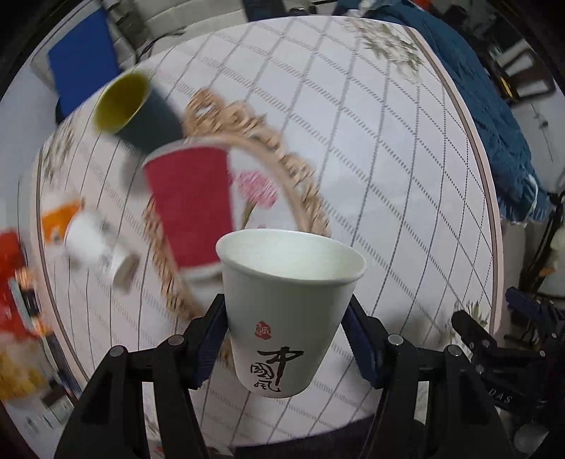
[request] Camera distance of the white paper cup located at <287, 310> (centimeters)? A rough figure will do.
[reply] 8 cm.
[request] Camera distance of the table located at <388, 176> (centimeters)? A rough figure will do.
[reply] 25 cm.
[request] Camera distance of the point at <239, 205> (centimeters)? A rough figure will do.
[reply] 24 cm.
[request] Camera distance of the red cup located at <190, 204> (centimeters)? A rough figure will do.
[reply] 18 cm.
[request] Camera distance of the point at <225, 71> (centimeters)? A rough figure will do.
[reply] 23 cm.
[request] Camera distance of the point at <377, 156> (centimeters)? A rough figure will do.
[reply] 25 cm.
